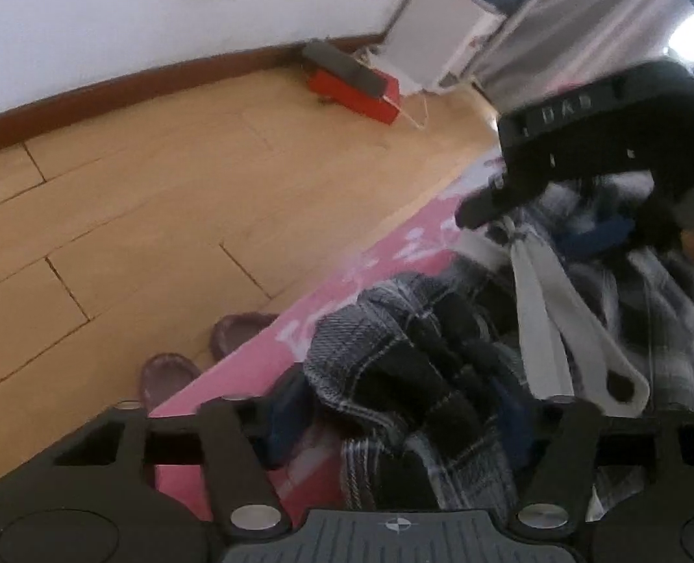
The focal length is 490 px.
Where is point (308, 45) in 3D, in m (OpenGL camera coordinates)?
(-0.114, 0.610, -1.164)

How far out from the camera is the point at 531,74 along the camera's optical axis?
154.9 cm

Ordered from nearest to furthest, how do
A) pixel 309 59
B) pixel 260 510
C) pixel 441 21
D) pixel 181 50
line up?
pixel 260 510 → pixel 181 50 → pixel 309 59 → pixel 441 21

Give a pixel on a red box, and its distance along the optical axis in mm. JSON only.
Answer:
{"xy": [356, 93], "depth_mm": 1186}

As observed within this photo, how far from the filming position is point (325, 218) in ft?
3.100

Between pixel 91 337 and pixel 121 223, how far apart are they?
20.4 cm

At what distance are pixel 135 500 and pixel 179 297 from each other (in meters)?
0.671

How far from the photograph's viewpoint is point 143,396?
1.903 feet

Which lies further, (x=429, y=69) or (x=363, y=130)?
(x=429, y=69)

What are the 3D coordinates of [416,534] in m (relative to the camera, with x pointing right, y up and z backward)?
(0.008, -0.034, -0.059)

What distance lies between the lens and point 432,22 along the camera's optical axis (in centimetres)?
136.9

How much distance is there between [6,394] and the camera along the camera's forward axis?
0.491 m

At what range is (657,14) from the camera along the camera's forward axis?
1.194m

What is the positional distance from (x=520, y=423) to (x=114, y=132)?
90.1cm

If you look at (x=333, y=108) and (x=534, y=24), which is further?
(x=534, y=24)

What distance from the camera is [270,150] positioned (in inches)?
38.40

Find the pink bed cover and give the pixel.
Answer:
(398,251)

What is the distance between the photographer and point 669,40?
4.044ft

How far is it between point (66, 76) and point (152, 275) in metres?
0.393
